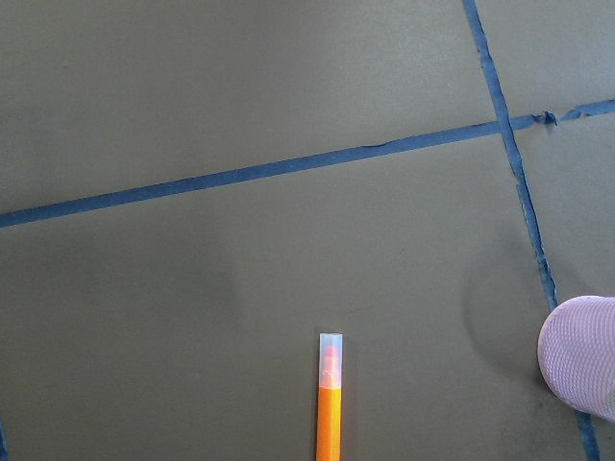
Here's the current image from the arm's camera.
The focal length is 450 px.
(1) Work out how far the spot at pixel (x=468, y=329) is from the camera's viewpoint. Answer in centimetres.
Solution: 32.1
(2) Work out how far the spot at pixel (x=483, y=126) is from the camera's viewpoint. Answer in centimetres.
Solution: 34.5
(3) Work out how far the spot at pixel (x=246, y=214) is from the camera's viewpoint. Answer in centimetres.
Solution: 33.1
